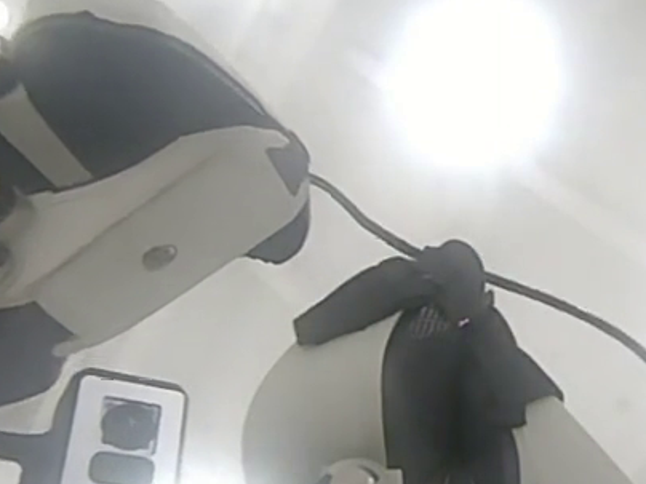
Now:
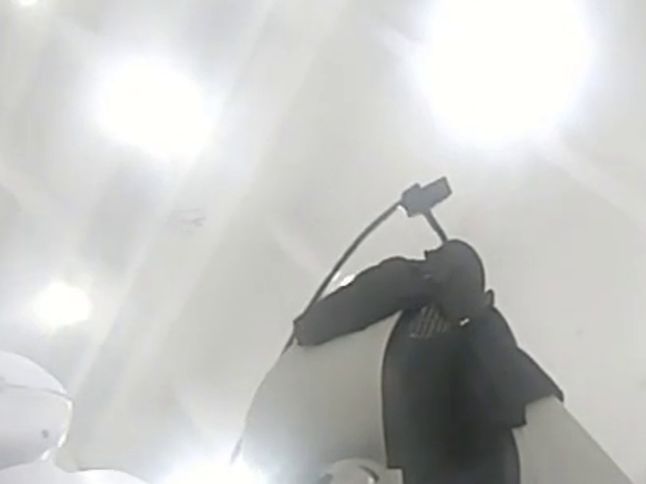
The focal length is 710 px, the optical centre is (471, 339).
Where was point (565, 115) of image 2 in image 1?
[538, 140]
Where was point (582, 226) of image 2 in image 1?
[558, 249]
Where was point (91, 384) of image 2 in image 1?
hidden
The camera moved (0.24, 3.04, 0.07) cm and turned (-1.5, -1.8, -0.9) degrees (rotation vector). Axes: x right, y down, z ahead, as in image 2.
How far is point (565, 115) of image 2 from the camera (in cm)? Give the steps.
Match in image 1: (538, 140)
Lens distortion: small
Without the rotation = (538, 140) rotated by (1.5, 1.8, 0.9) degrees = (564, 120)
Shift in y = 120 − 115 = 5 px, too small to triangulate
Depth by eye ≈ 416.5 cm
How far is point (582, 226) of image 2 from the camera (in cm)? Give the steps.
Match in image 1: (558, 249)
Lens distortion: small
Without the rotation = (558, 249) rotated by (1.5, 1.8, 0.9) degrees = (583, 231)
Shift in y = 231 − 226 = 5 px, too small to triangulate
Depth by eye ≈ 421.3 cm
